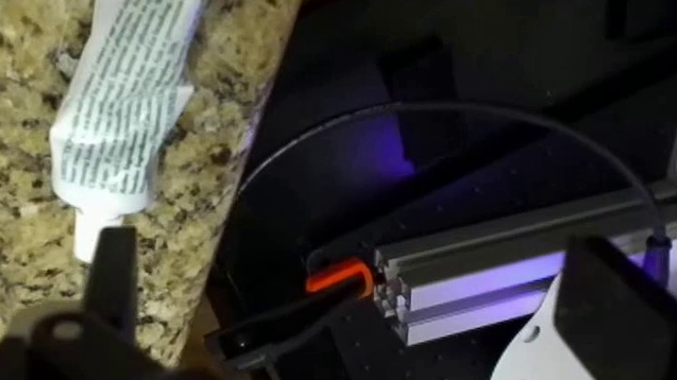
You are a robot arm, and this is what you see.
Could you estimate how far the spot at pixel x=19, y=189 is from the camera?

26.1 centimetres.

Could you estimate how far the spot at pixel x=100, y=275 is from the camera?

13.0 centimetres.

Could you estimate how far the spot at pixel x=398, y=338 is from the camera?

50.9 centimetres.

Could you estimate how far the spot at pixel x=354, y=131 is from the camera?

44.2 centimetres.

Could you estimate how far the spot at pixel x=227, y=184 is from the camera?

29.5 centimetres.

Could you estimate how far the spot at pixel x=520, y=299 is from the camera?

48.5 centimetres.

